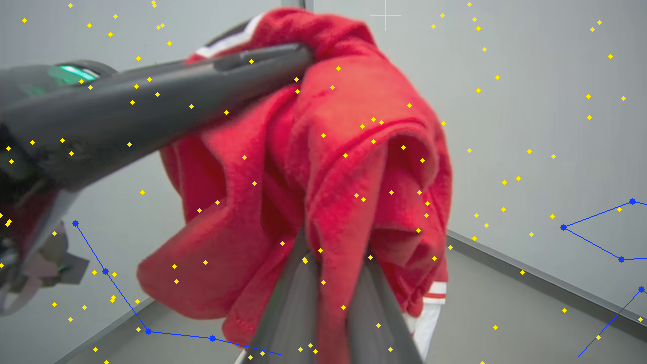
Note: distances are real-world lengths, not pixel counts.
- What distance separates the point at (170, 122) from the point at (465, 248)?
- Approx. 70.4 cm
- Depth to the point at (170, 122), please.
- Approx. 7.9 cm
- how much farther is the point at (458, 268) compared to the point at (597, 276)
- Approx. 19.5 cm
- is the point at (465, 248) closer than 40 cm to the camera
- No
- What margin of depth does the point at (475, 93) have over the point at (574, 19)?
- Approx. 12.7 cm
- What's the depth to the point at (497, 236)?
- Approx. 55.0 cm
